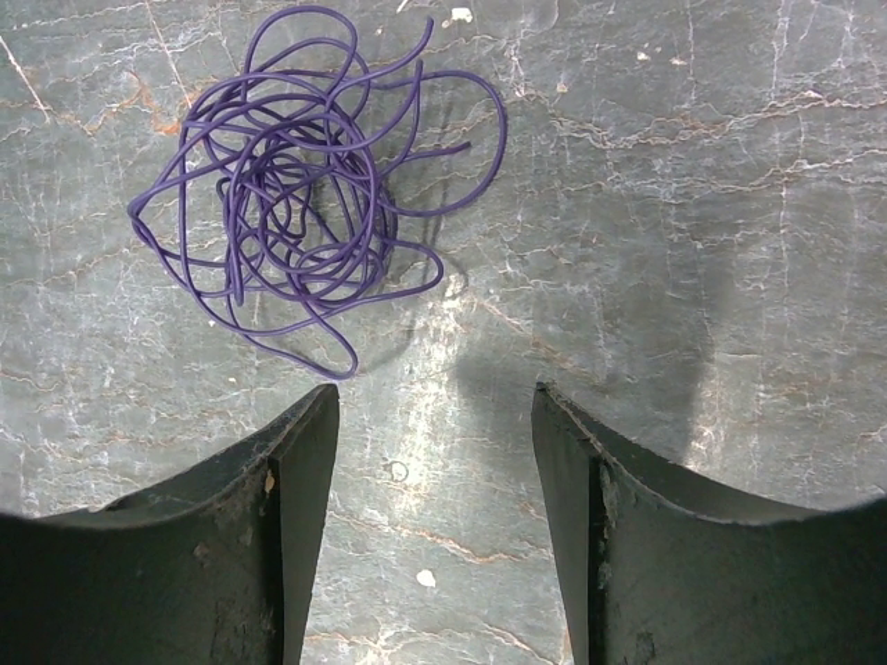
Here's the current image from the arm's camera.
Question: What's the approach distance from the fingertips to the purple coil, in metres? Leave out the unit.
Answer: 0.070

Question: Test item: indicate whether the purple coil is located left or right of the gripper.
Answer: left

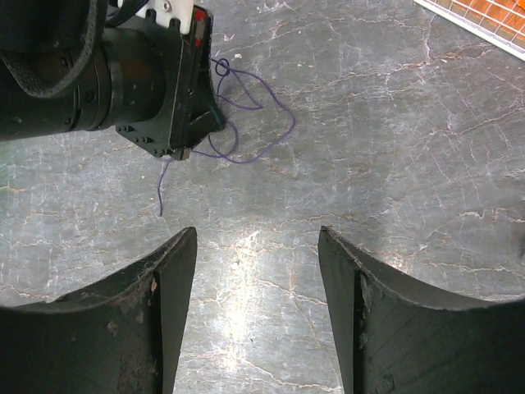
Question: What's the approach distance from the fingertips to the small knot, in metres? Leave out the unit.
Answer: 0.227

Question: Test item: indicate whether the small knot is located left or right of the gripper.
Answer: left

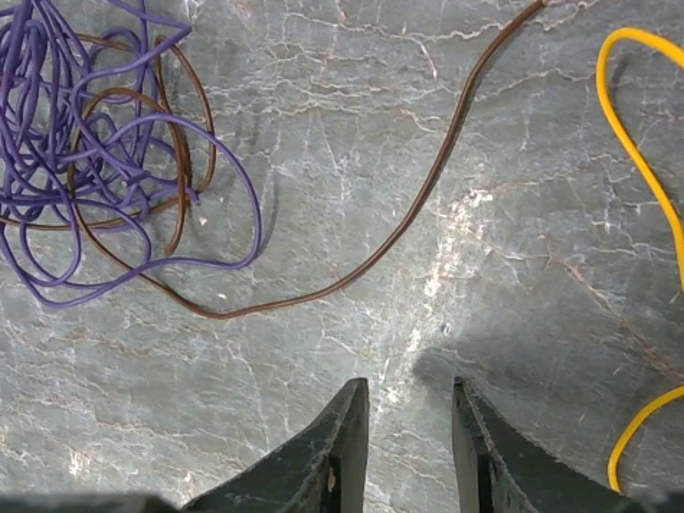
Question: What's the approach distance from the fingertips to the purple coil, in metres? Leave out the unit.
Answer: 0.094

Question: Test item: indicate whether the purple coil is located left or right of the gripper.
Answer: left

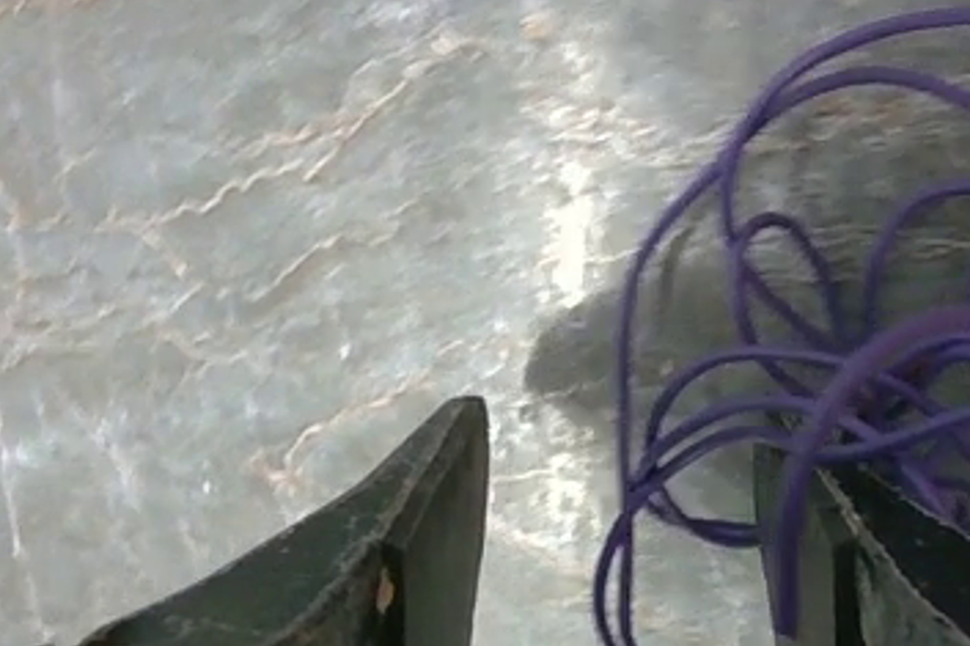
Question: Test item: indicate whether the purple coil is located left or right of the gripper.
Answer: right

